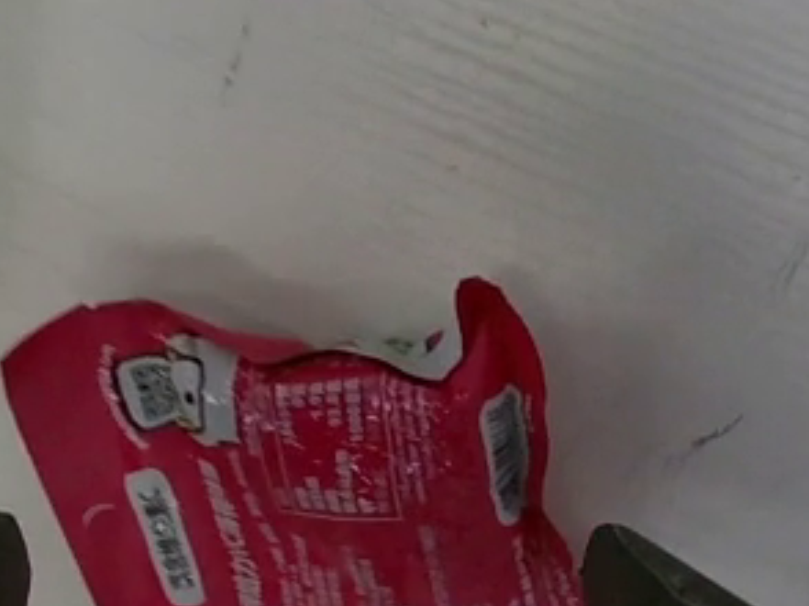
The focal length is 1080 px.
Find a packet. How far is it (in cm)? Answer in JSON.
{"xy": [295, 519], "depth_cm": 19.2}
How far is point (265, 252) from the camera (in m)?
0.199
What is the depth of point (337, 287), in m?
0.198
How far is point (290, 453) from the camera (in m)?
0.184
